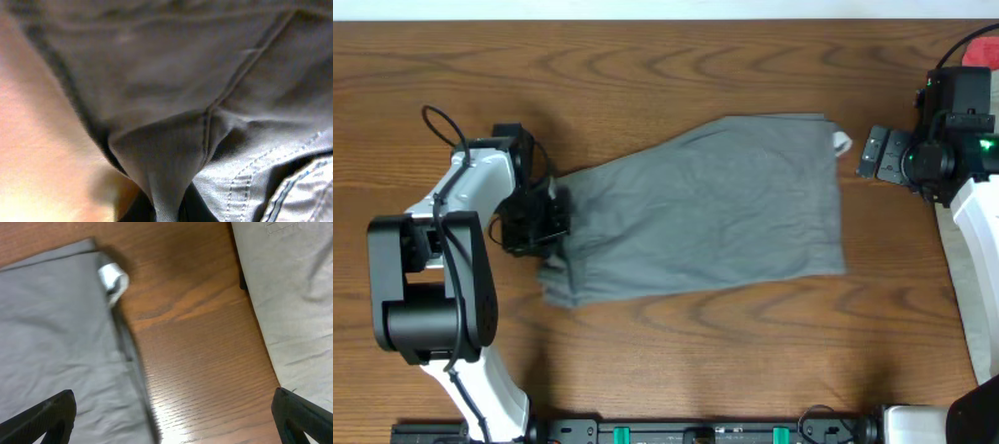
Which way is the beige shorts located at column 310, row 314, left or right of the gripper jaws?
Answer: right
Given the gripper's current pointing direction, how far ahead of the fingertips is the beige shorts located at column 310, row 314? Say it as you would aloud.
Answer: fifteen centimetres
